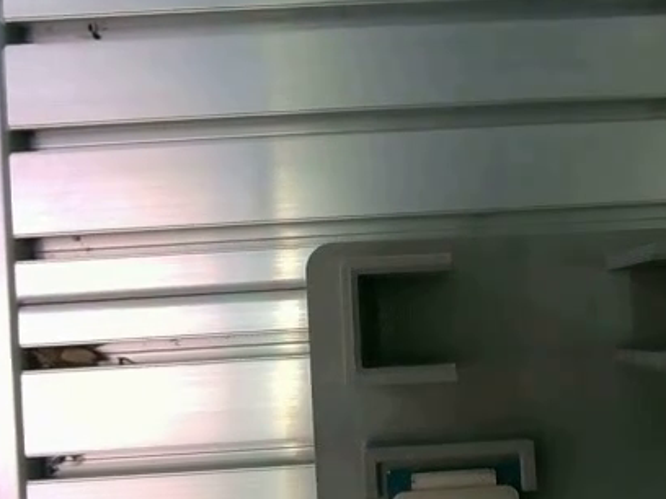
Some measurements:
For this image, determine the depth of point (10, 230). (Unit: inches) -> 9.8 in from the camera.
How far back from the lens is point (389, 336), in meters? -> 0.226 m, roughly.
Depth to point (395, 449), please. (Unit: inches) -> 8.3 in, roughly.
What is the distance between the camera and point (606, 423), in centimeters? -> The camera is 21.6 cm from point (606, 423).
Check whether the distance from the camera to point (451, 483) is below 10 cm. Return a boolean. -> false
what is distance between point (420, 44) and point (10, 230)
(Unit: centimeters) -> 16.4 cm or so.
